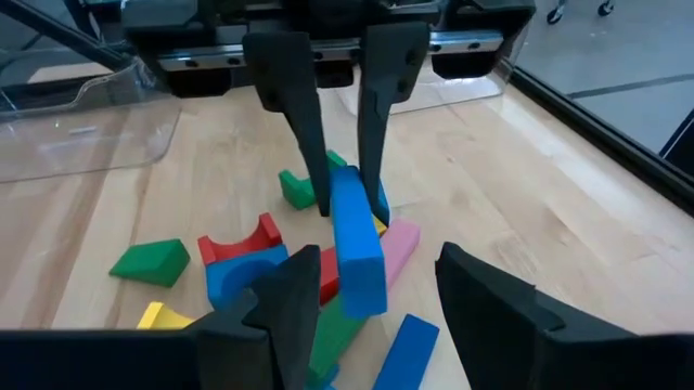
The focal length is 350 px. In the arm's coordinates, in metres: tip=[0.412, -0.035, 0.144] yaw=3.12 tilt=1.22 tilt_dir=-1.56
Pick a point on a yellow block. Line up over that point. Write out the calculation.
Yellow block: at (159, 317)
Spot straight below the gripper: (383, 255)
Gap right in the picture ≈ -0.146 m
Gap up in the picture ≈ 0.051 m (measured parallel to the ground, though from here the point appears below the landing spot)
Picture right, in the arm's axes = (cos(yaw), sin(yaw)) = (cos(3.12), sin(3.12)) = (-1.000, 0.022)
Picture up, in the arm's axes = (-sin(yaw), cos(yaw)) = (-0.022, -1.000)
Move = gap right × picture right + gap up × picture up = -0.146 × (-1.000, 0.022) + 0.051 × (-0.022, -1.000) = (0.145, -0.054) m
New position = tip + move = (0.412, -0.035) + (0.145, -0.054) = (0.557, -0.089) m
Distance to move = √(0.145² + (-0.054)²) = 0.155 m
Lined up to begin with (within 0.02 m)? 0.155 ≥ 0.02, so no
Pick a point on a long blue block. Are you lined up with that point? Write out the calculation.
Long blue block: at (403, 368)
Spot straight below the gripper: (383, 255)
Gap right in the picture ≈ 0.011 m
Gap up in the picture ≈ 0.023 m (measured parallel to the ground, though from here the point appears below the landing spot)
Picture right, in the arm's axes = (cos(yaw), sin(yaw)) = (cos(3.12), sin(3.12)) = (-1.000, 0.022)
Picture up, in the arm's axes = (-sin(yaw), cos(yaw)) = (-0.022, -1.000)
Move = gap right × picture right + gap up × picture up = 0.011 × (-1.000, 0.022) + 0.023 × (-0.022, -1.000) = (-0.012, -0.023) m
New position = tip + move = (0.412, -0.035) + (-0.012, -0.023) = (0.400, -0.058) m
Distance to move = √((-0.012)² + (-0.023)²) = 0.026 m
Lined up (within 0.02 m)? 0.026 ≥ 0.02, so no
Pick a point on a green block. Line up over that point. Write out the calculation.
Green block: at (153, 261)
Spot straight below the gripper: (383, 255)
Gap right in the picture ≈ -0.172 m
Gap up in the picture ≈ 0.099 m
Picture right, in the arm's axes = (cos(yaw), sin(yaw)) = (cos(3.12), sin(3.12)) = (-1.000, 0.022)
Picture up, in the arm's axes = (-sin(yaw), cos(yaw)) = (-0.022, -1.000)
Move = gap right × picture right + gap up × picture up = -0.172 × (-1.000, 0.022) + 0.099 × (-0.022, -1.000) = (0.170, -0.103) m
New position = tip + move = (0.412, -0.035) + (0.170, -0.103) = (0.582, -0.138) m
Distance to move = √(0.170² + (-0.103)²) = 0.199 m
Lined up to begin with (within 0.02 m)? 0.199 ≥ 0.02, so no
